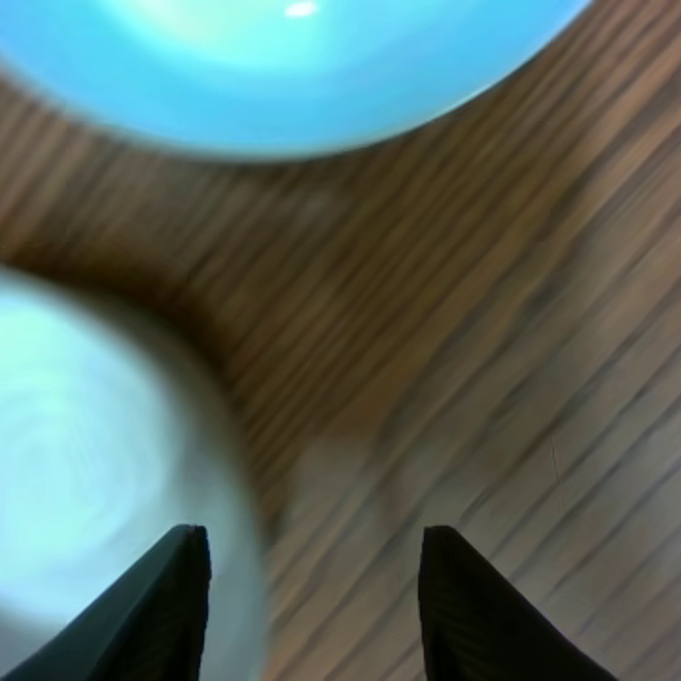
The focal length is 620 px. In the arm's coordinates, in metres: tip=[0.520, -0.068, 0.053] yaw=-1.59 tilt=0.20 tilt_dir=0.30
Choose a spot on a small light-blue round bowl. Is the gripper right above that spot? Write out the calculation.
Small light-blue round bowl: at (226, 78)
Where the gripper would land: (318, 424)
Error right in the image ≈ -0.021 m
Error up in the image ≈ 0.079 m
Image right, in the arm's axes = (cos(yaw), sin(yaw)) = (cos(-1.59), sin(-1.59)) = (-0.019, -1.000)
Image up, in the arm's axes = (-sin(yaw), cos(yaw)) = (1.000, -0.019)
Move = error right × image right + error up × image up = -0.021 × (-0.019, -1.000) + 0.079 × (1.000, -0.019) = (0.079, 0.019) m
Goal = tip + move = (0.520, -0.068) + (0.079, 0.019) = (0.599, -0.049) m
Length of the move = √(0.079² + 0.019²) = 0.081 m
Lined up (within 0.02 m)? 0.081 ≥ 0.02, so no
